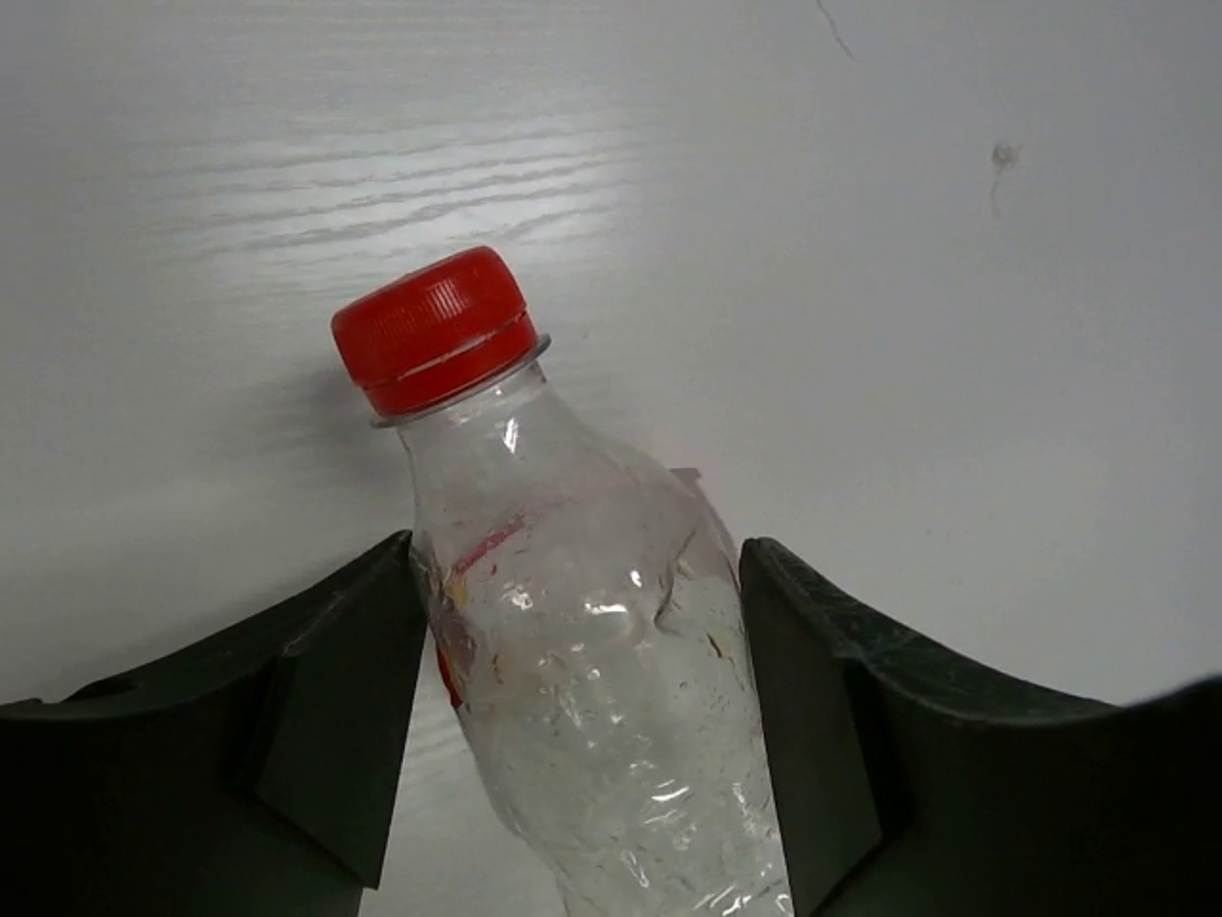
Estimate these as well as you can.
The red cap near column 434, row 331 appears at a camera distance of 115 millimeters.
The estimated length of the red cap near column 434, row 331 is 31 millimeters.
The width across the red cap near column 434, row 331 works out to 21 millimeters.
